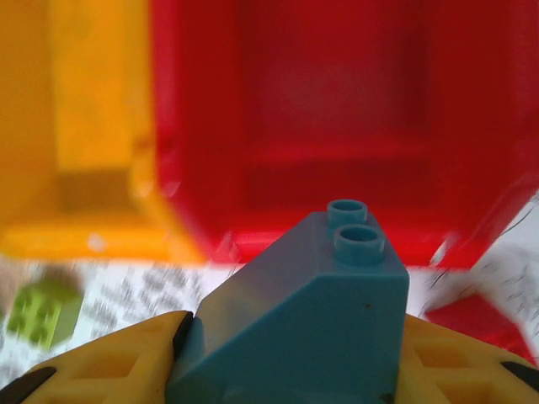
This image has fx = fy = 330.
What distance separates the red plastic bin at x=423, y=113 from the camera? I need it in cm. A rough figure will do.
I'd estimate 17 centimetres.
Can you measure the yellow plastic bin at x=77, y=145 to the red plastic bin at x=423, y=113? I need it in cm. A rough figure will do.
About 20 centimetres, straight-line.
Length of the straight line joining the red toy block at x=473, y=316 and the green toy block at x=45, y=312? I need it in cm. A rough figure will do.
24 centimetres
